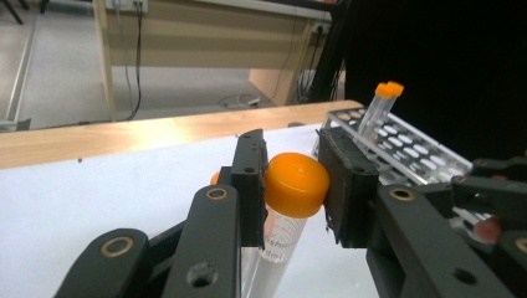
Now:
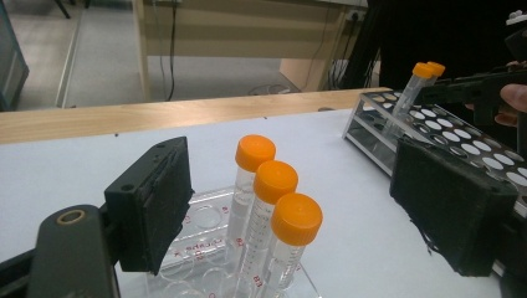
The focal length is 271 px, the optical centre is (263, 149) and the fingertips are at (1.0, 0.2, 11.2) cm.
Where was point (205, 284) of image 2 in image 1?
out of view
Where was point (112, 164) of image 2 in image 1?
[76, 194]
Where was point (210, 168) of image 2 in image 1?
[182, 193]
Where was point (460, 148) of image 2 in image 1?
[420, 163]
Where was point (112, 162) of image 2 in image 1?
[76, 191]
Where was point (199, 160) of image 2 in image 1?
[171, 185]
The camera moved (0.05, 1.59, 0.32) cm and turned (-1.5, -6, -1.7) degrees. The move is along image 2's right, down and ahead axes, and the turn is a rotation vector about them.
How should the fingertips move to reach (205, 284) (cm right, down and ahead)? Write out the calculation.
Same point in image 1: out of view, so can't triangulate
Depth: about 19.2 cm
Right of the camera = (x - centre x) * depth / focal length = (205 - 263) * 19.2 / 271 = -4.1 cm
Down from the camera = (y - centre y) * depth / focal length = (284 - 149) * 19.2 / 271 = 9.6 cm
From the fingertips = (right, down, depth) - fingertips = (-4.1, 9.6, 19.2) - (1.0, 0.2, 11.2) = (-5.1, 9.4, 8.0) cm
Would the fingertips close on that exact spot? no
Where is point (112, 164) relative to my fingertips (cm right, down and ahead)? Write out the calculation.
Same point in image 1: (76, 194)
Lens distortion: small, but the parallax is too slight for a reliable depth
Depth: about 27.8 cm
Right of the camera = (x - centre x) * depth / focal length = (112 - 263) * 27.8 / 271 = -15.5 cm
Down from the camera = (y - centre y) * depth / focal length = (164 - 149) * 27.8 / 271 = 1.5 cm
From the fingertips = (right, down, depth) - fingertips = (-15.5, 1.5, 27.8) - (1.0, 0.2, 11.2) = (-16.5, 1.3, 16.6) cm
Would the fingertips close on that exact spot? no
